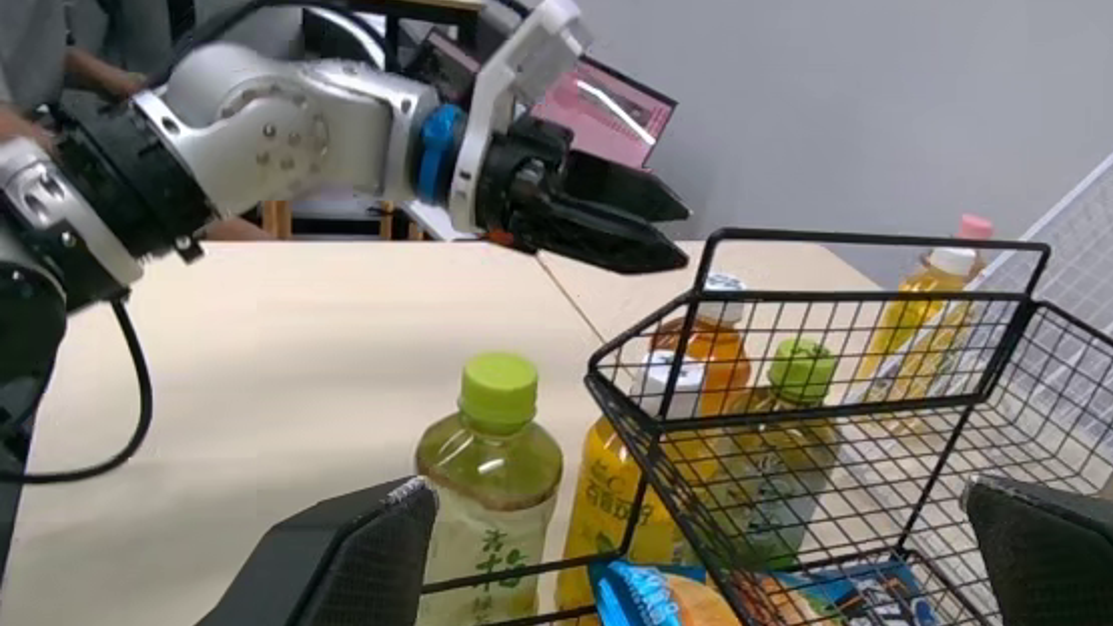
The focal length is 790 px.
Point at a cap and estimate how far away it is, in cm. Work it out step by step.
Position in the image: (805, 366)
Edge pixels: (789, 401), (814, 342)
Apparent size = √((814 - 789)² + (401 - 342)²) = 64 px
Physical size ≈ 3.1 cm
Distance = focal length × physical size / apparent size = 790 × 3.1 / 64 = 38.3 cm
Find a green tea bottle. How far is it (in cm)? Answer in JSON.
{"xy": [492, 466], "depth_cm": 32.4}
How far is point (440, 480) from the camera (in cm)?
32.1
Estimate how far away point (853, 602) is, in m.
0.372
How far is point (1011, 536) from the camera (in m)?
0.094
